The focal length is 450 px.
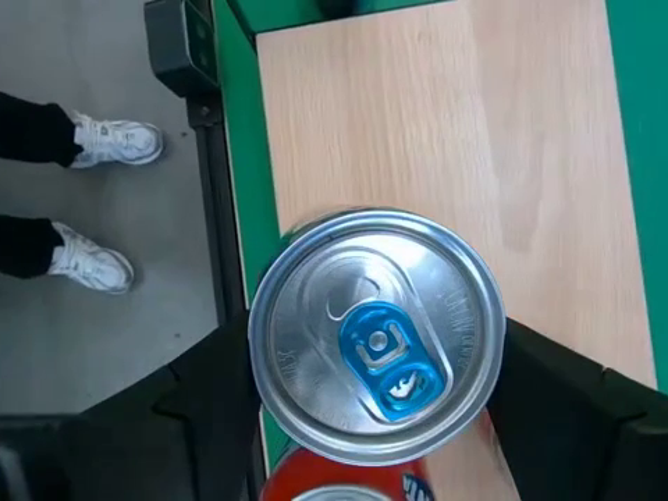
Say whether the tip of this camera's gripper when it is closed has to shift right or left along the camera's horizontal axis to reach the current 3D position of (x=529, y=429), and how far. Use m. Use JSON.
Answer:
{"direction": "right", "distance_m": 0.026}

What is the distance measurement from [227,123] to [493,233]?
0.187 m

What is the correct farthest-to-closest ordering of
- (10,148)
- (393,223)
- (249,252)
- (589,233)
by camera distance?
(10,148), (249,252), (589,233), (393,223)

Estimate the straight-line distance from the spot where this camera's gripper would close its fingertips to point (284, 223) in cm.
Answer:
15.7

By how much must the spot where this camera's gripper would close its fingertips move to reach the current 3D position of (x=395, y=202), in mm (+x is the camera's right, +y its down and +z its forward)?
(26, -46, 145)

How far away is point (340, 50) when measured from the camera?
259 mm

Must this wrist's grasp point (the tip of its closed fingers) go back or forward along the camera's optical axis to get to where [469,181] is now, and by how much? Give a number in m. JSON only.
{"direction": "forward", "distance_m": 0.143}

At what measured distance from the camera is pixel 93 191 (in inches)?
45.33

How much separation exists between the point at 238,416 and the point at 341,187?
18.9 centimetres

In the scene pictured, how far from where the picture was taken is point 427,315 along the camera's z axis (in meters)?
0.087

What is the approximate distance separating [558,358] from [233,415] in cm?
5.8

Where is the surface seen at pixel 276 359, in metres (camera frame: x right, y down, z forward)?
(-0.011, 0.021, 0.088)

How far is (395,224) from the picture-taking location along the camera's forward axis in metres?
0.086

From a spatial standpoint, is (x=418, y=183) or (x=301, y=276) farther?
(x=418, y=183)

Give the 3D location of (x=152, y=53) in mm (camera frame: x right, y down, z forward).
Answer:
(-107, -116, 261)

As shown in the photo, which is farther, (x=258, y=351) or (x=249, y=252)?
(x=249, y=252)

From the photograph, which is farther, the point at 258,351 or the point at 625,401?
the point at 258,351

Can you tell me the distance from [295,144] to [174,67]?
85 millimetres

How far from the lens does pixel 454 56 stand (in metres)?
0.254

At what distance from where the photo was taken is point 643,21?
28.5cm

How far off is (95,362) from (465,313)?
125.6 cm

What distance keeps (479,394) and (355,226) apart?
40 mm

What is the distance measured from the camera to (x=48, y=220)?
108.8cm

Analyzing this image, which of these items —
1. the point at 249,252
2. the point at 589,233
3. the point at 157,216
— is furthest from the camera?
the point at 157,216

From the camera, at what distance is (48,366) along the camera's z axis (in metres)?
1.142

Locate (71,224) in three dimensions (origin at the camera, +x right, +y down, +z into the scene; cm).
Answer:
(-68.3, -6.7, 115.2)

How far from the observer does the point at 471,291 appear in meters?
0.087
